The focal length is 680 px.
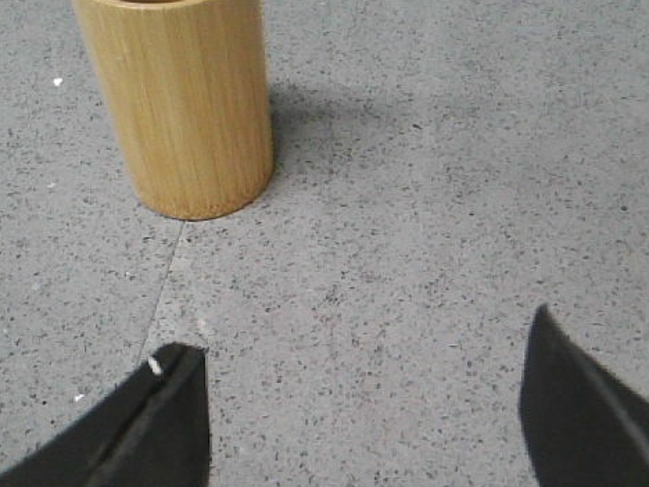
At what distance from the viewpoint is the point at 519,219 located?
36.8 cm

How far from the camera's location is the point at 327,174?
391 millimetres

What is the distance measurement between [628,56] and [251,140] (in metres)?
0.278

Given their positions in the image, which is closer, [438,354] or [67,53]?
[438,354]

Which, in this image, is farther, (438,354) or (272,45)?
(272,45)

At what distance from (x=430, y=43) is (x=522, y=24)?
7.2 centimetres

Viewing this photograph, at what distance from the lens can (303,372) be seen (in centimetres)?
31.5

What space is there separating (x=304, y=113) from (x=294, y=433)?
20.7 cm

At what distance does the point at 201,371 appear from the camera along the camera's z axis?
0.115m

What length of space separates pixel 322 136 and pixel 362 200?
0.189 feet

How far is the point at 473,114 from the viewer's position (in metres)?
0.422

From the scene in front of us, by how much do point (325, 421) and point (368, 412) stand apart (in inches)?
0.75

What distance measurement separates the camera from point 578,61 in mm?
454

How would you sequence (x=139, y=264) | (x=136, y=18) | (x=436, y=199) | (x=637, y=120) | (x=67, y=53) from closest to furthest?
(x=136, y=18)
(x=139, y=264)
(x=436, y=199)
(x=637, y=120)
(x=67, y=53)

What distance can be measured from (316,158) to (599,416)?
0.324 m

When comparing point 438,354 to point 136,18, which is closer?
point 136,18

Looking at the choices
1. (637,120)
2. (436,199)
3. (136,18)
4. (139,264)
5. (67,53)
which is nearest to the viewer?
(136,18)

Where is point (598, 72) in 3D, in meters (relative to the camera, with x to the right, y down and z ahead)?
(0.183, -0.114, 0.446)

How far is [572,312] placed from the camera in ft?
1.086

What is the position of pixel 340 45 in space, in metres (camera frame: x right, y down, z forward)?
(0.011, -0.138, 0.468)

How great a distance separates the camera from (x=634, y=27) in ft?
1.565

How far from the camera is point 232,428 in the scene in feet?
0.983

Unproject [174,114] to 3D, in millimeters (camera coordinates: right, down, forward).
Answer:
(-68, -59, 310)
